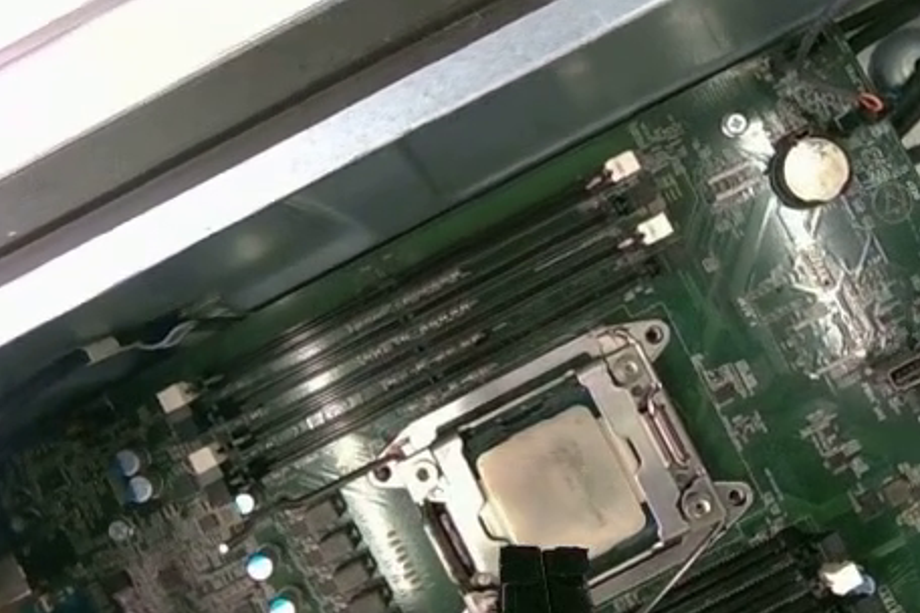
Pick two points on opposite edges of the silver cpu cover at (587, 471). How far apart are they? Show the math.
Real size ≈ 8.3 cm
Opposite edges: (436, 548), (681, 424)
Apparent size = √((681 − 436)² + (548 − 424)²) = 275 px
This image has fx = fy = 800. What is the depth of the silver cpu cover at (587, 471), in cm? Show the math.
Distance = focal length × real size / apparent size = 800 × 8.3 / 275 = 24.1 cm
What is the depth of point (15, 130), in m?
0.278
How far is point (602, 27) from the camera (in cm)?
10.1
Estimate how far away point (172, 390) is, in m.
0.231
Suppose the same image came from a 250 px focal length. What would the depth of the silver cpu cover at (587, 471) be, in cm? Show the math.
Distance = focal length × real size / apparent size = 250 × 8.3 / 275 = 7.5 cm
